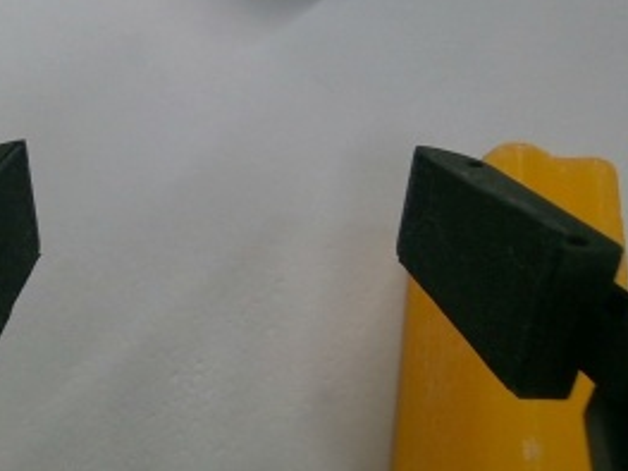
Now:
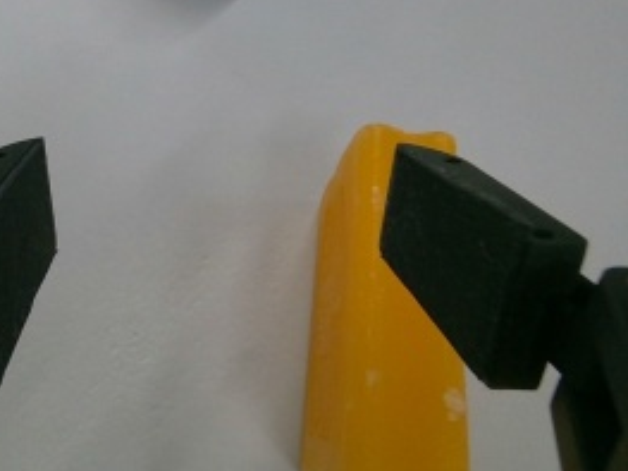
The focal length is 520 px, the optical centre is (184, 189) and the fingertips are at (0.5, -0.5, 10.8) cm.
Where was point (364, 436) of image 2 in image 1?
out of view
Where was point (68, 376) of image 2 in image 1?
[120, 403]
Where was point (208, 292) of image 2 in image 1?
[283, 320]
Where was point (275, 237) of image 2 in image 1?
[360, 264]
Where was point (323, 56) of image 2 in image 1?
[417, 67]
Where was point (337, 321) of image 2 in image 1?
[459, 370]
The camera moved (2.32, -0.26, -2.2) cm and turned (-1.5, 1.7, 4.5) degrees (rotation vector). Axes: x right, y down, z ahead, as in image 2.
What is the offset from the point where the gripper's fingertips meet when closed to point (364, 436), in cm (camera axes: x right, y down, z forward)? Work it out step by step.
Match in image 1: out of view, so can't triangulate
Depth by eye: about 13.0 cm
Right of the camera = (x - centre x) * depth / focal length = (364 - 184) * 13.0 / 520 = 4.5 cm
Down from the camera = (y - centre y) * depth / focal length = (436 - 189) * 13.0 / 520 = 6.2 cm
From the fingertips = (right, down, depth) - fingertips = (4.5, 6.2, 13.0) - (0.5, -0.5, 10.8) = (4.0, 6.7, 2.2) cm
Would closing now pinch that exact spot? no
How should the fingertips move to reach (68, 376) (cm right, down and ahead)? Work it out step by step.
Match in image 1: (120, 403)
Lens distortion: small
With the camera's turn undone = (120, 403) rotated by (1.5, -1.7, -4.5) degrees = (121, 393)
Shift in x = 121 - 68 = 53 px
Pixels from centre = 121 - 184 = -63 px
Depth = (focal length * move right - pixels from centre * move ahead) / shift = (520 * 2.32 - (-63) * (-2.2)) / 53 = (1206.4 - 138.6) / 53 = 1067.8 / 53 = 20.1 cm
Right of the camera = (x - centre x) * depth / focal length = (68 - 184) * 20.1 / 520 = -4.5 cm
Down from the camera = (y - centre y) * depth / focal length = (376 - 189) * 20.1 / 520 = 7.2 cm
From the fingertips = (right, down, depth) - fingertips = (-4.5, 7.2, 20.1) - (0.5, -0.5, 10.8) = (-5.0, 7.7, 9.3) cm
Would closing now pinch that exact spot? no
